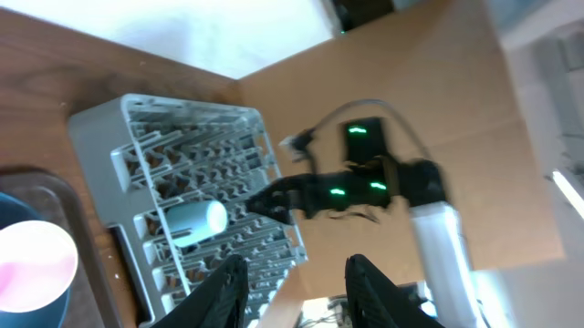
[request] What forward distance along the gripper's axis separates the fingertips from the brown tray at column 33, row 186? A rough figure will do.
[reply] 0.23 metres
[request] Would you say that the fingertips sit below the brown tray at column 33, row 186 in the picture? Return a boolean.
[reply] true
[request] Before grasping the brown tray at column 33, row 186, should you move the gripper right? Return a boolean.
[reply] false
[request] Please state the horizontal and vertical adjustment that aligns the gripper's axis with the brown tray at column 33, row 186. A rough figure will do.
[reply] 0.31 metres to the left / 0.11 metres down
